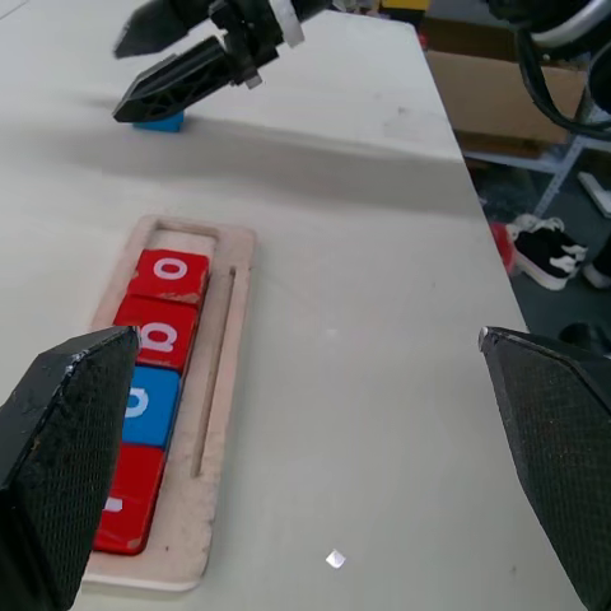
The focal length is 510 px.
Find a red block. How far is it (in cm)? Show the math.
Pixel: (127, 514)
Edge pixels: (117, 553), (144, 445)
Span in pixels = √((144 − 117)² + (553 − 445)²) = 111 px
Actual span ≈ 3.2 cm
Distance from the camera = focal length × actual span ÷ span in pixels = 510 × 3.2 ÷ 111 = 14.7 cm
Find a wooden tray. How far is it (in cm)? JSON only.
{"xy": [172, 560], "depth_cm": 14.3}
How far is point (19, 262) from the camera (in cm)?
23.3
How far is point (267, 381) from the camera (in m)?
0.199
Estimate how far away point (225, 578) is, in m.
0.147
